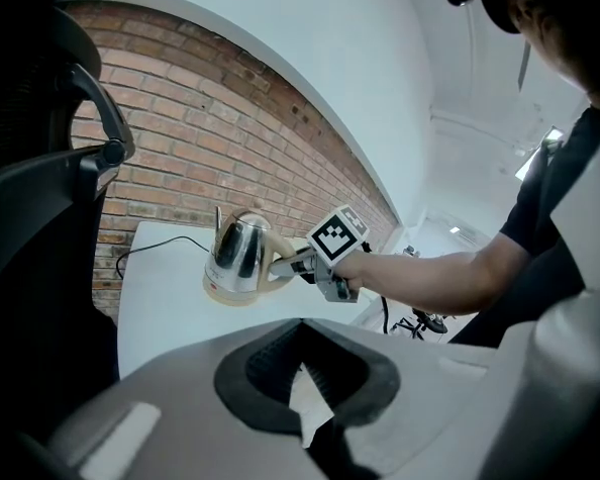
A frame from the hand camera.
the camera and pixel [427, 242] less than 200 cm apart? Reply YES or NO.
NO

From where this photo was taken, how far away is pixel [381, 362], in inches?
1.8 in

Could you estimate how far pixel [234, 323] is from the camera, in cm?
28.7 cm

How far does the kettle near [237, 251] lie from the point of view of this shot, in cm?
29.8 cm

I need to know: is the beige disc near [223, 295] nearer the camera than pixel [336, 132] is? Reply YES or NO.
YES

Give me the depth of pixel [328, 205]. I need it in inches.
42.6 in

